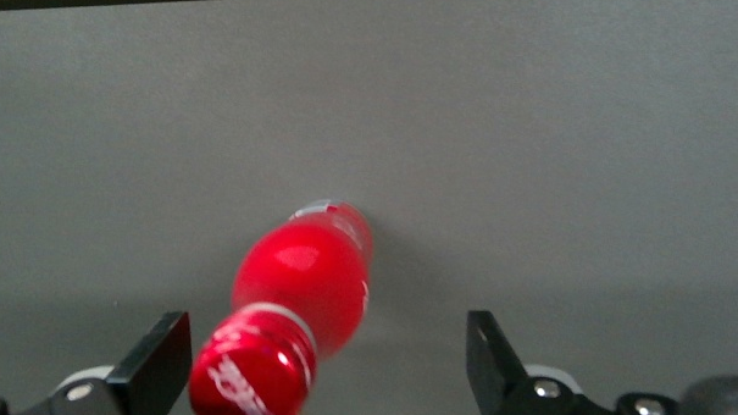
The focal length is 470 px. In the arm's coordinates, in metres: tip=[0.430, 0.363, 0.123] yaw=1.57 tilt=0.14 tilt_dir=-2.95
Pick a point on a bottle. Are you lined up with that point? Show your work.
Bottle: pixel (300, 297)
Going straight down, the gripper lands at: (324, 319)
Error right in the image ≈ -0.006 m
Error up in the image ≈ 0.011 m
Image right, in the arm's axes = (cos(yaw), sin(yaw)) = (cos(1.57), sin(1.57)) = (0.001, 1.000)
Image up, in the arm's axes = (-sin(yaw), cos(yaw)) = (-1.000, 0.001)
Move = error right × image right + error up × image up = -0.006 × (0.001, 1.000) + 0.011 × (-1.000, 0.001) = (-0.011, -0.006) m
Goal = tip + move = (0.430, 0.363) + (-0.011, -0.006) = (0.419, 0.357) m
Length of the move = √((-0.011)² + (-0.006)²) = 0.013 m
Lined up (within 0.02 m)? 0.013 < 0.02, so yes
